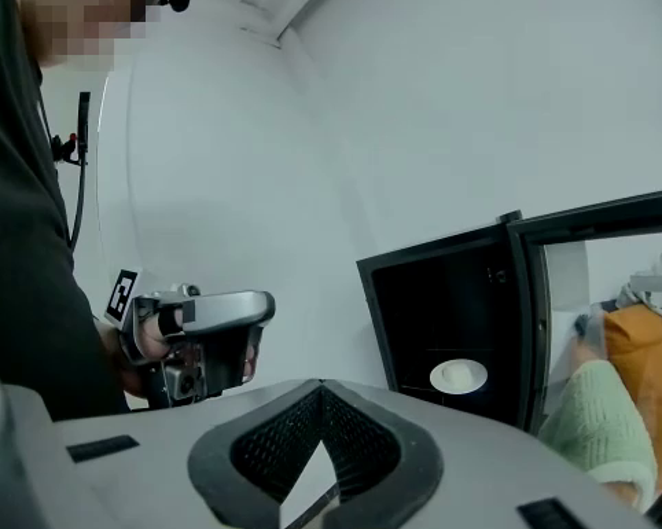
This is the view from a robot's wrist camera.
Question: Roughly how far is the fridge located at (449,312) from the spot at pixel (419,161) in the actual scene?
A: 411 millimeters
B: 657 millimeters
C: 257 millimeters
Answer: B

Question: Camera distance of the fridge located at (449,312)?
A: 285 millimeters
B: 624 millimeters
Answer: B

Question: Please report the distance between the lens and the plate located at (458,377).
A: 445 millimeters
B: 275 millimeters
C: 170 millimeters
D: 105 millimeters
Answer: A

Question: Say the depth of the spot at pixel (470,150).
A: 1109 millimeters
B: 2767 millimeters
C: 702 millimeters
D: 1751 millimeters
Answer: C

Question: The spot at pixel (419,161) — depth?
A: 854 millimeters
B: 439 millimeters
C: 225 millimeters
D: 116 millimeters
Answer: A

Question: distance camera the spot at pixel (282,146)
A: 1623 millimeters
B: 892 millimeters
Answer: B

